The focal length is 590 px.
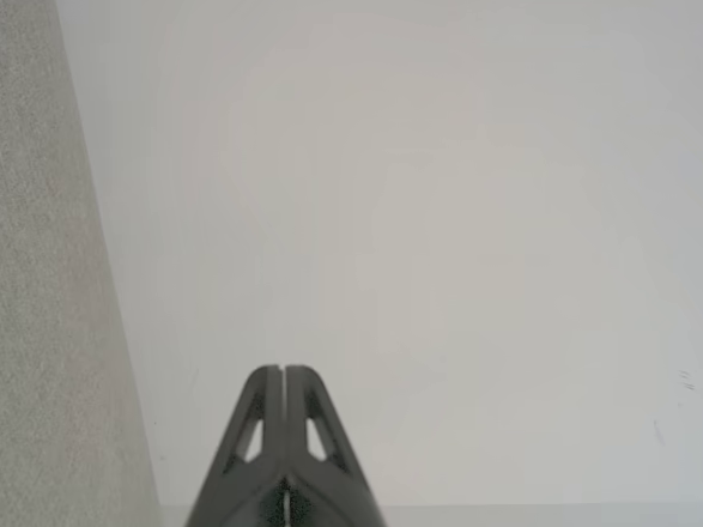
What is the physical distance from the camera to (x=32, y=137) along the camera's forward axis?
0.243 m

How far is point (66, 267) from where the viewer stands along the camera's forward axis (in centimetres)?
27.1

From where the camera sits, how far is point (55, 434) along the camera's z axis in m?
0.257

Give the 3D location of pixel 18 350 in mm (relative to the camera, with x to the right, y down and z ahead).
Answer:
(-135, 35, 224)

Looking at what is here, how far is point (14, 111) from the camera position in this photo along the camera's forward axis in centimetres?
23.0

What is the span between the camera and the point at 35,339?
239mm

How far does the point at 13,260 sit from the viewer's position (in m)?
0.224

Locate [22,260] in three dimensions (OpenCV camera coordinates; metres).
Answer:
(-0.136, -0.002, 0.230)

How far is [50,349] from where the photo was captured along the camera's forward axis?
0.835 feet

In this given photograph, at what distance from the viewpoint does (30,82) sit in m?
0.244

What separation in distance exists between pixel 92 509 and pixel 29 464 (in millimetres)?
82

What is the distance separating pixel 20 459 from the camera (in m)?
0.225

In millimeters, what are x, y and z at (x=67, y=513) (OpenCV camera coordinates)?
(-137, 121, 268)
